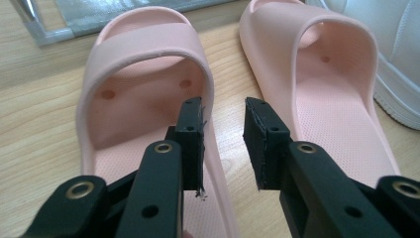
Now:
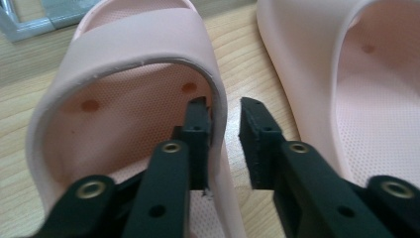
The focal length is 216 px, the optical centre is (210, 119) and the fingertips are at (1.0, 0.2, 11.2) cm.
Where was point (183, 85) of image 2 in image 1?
[180, 82]
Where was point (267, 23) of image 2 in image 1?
[247, 36]
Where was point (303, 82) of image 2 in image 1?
[273, 81]
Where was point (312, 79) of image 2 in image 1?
[279, 78]
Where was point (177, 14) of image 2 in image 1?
[178, 26]
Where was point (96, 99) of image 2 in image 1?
[112, 90]
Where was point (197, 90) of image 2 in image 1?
[192, 86]
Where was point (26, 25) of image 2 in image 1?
[52, 33]
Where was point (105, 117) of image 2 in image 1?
[120, 103]
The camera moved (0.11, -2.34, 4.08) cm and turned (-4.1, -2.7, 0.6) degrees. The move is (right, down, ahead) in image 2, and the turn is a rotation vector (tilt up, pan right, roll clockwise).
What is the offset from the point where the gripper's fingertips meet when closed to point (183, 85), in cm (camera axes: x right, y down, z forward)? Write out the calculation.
Same point in image 1: (180, 82)
Lens distortion: small
Corrected for the turn = (180, 82) rotated by (4.1, 2.7, -0.6) degrees = (189, 66)
Disparity in y = 66 - 85 = -19 px
Pixels from centre = 66 - 119 = -53 px
Depth = (focal length * move down - pixels from centre * move ahead) / disparity = (216 * (-2.34) - (-53) * 4.08) / (-19) = (-505.44 - (-216.24)) / (-19) = -289.2 / (-19) = 15.2 cm
Right of the camera = (x - centre x) * depth / focal length = (183 - 210) * 15.2 / 216 = -1.9 cm
Down from the camera = (y - centre y) * depth / focal length = (85 - 119) * 15.2 / 216 = -2.4 cm
Offset = (right, down, depth) - fingertips = (-1.9, -2.4, 15.2) - (1.0, 0.2, 11.2) = (-2.9, -2.6, 4.0) cm
If I closed now, would that point be between the fingertips? no
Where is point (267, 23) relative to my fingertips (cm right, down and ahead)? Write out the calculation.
Same point in image 1: (247, 36)
Lens distortion: small
Corrected for the turn = (247, 36) rotated by (4.1, 2.7, -0.6) degrees = (258, 16)
Disparity in x = 258 - 267 = -9 px, too small to triangulate
Depth ≈ 18.7 cm
Right of the camera ≈ 5.1 cm
Down from the camera ≈ -8.4 cm
Offset = (right, down, depth) - fingertips = (5.1, -8.4, 18.7) - (1.0, 0.2, 11.2) = (4.1, -8.6, 7.5) cm
If I closed now, would that point be between the fingertips? no
